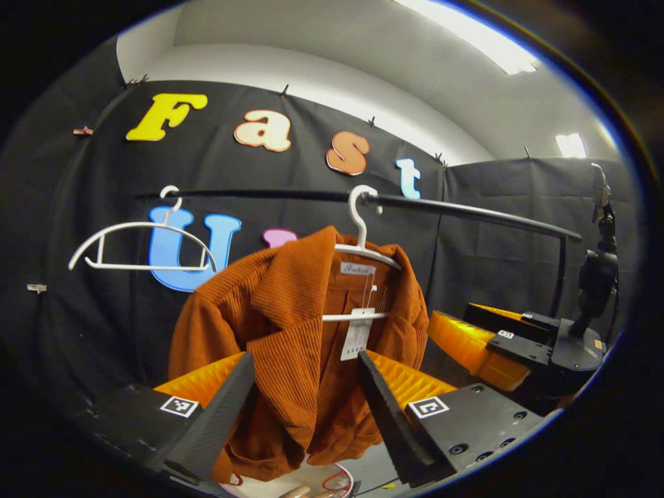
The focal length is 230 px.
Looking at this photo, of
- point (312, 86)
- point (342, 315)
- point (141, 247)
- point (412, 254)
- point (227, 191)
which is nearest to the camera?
point (342, 315)

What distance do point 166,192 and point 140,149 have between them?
0.497 metres

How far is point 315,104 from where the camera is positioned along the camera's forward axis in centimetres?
84.9

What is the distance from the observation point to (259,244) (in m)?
0.725

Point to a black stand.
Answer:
(597, 270)

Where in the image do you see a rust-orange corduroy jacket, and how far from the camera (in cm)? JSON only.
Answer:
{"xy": [286, 346], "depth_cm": 18.6}

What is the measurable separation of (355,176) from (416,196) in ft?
1.203

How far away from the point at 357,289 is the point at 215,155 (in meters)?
0.721

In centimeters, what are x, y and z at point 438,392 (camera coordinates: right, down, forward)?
(5.7, 8.1, 7.9)

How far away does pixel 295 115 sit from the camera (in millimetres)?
800

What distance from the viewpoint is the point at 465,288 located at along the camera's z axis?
0.970 m

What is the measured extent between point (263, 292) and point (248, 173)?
2.170 feet

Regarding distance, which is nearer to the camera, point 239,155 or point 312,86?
point 239,155

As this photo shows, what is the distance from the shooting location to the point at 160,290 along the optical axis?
55.6 centimetres

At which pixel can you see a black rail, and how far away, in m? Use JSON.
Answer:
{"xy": [452, 207], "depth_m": 0.254}

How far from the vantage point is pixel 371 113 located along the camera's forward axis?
4.500 feet

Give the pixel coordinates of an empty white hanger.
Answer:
[141, 245]

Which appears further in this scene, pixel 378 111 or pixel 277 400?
pixel 378 111

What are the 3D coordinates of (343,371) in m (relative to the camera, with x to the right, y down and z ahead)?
(0.022, 0.202, 0.279)

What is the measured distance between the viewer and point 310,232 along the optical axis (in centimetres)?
81.4

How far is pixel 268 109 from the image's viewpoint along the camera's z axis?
743 millimetres
